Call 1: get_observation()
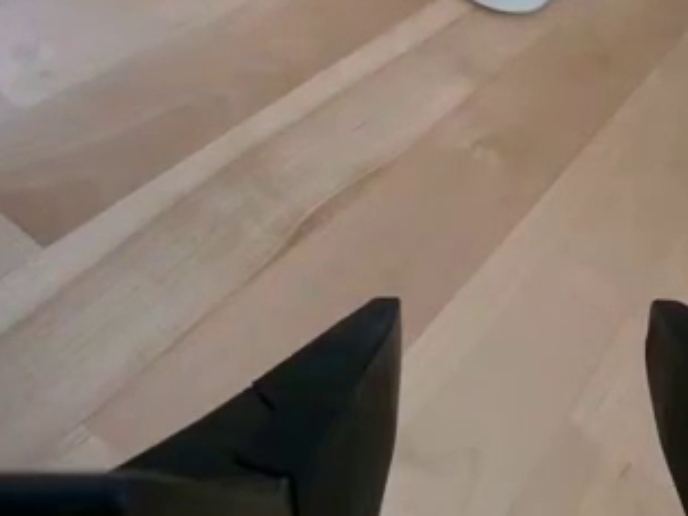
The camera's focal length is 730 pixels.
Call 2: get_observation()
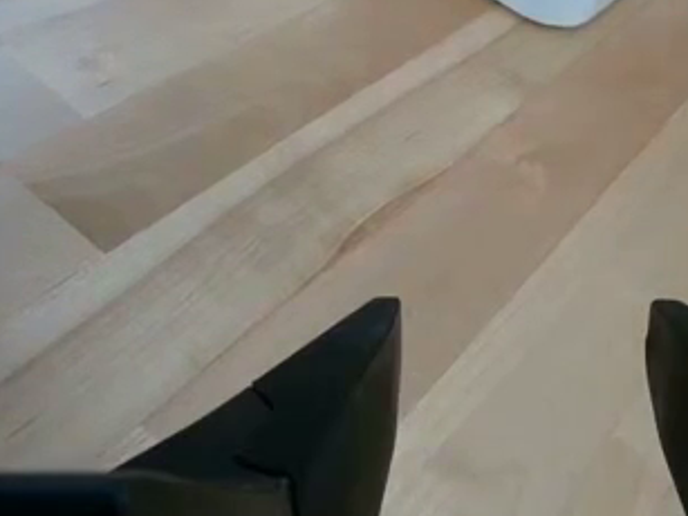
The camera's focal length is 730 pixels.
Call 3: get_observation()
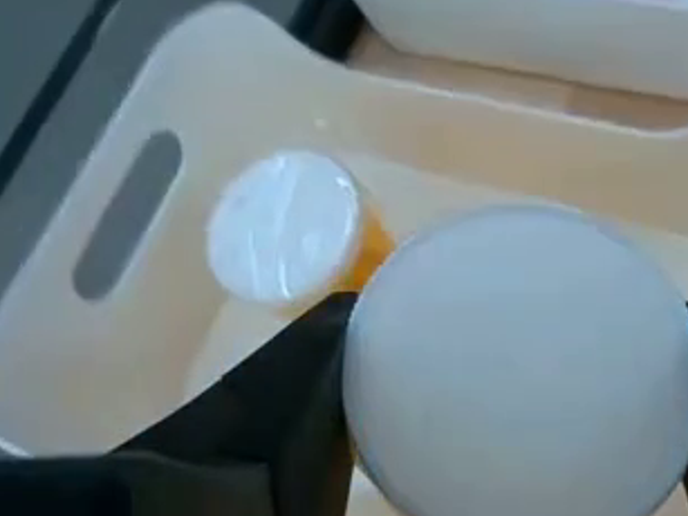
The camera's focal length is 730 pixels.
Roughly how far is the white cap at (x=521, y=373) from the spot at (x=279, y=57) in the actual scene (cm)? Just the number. 17.5
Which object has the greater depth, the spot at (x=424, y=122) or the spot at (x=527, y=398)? spot at (x=424, y=122)
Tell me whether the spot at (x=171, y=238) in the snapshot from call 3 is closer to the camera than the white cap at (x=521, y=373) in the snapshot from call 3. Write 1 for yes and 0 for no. 0
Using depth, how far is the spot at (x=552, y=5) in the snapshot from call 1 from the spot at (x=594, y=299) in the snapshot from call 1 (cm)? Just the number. 16.5
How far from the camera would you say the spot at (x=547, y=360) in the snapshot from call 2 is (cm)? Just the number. 20.7
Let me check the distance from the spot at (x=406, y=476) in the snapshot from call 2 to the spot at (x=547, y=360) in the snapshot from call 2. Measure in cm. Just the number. 5.5
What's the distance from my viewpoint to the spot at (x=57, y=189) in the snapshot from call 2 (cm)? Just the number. 22.5
